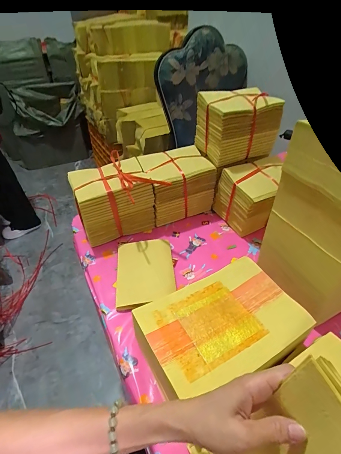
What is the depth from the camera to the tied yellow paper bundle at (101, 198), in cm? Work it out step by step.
Edges: (106, 165), (128, 235)
Real size across the line of sight ≈ 17.5 cm
Apparent size = √((128 - 106)² + (235 - 165)²) = 73 px
Focal length ≈ 270 px
Distance from the camera = focal length × real size / apparent size = 270 × 17.5 / 73 = 64.7 cm
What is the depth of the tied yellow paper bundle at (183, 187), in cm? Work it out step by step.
Edges: (153, 190), (217, 173)
Real size across the line of sight ≈ 16.9 cm
Apparent size = √((217 - 153)² + (190 - 173)²) = 66 px
Distance from the camera = focal length × real size / apparent size = 270 × 16.9 / 66 = 69.1 cm
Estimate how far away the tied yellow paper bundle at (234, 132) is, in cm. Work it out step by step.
Edges: (196, 126), (280, 126)
Real size across the line of sight ≈ 20.3 cm
Apparent size = 280 - 196 = 84 px
Distance from the camera = focal length × real size / apparent size = 270 × 20.3 / 84 = 65.2 cm
